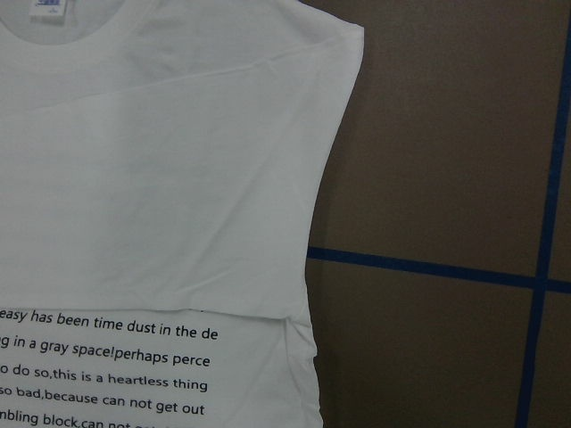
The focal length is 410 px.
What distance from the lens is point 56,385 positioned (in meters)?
0.351

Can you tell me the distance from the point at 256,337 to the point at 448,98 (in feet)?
0.854

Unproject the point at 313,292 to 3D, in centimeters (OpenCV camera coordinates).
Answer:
(2.3, 6.8, 35.1)

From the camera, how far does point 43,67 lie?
1.185 feet

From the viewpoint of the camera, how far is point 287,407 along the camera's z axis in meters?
0.345

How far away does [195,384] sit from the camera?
1.142 feet

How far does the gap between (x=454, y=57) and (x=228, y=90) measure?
0.195m

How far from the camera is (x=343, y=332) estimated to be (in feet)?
1.146

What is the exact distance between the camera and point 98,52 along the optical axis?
0.360m

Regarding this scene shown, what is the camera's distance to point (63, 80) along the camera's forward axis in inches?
14.19

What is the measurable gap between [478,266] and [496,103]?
0.139 m

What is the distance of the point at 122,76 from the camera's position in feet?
1.177

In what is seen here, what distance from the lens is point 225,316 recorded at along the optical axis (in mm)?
348

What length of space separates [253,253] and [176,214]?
0.243ft

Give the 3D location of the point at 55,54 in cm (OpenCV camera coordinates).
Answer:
(-20.3, -13.9, 36.1)

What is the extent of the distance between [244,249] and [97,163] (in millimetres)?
147

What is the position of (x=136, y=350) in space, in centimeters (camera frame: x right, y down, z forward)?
(-12.7, 11.7, 34.9)

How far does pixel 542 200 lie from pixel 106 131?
37.7cm
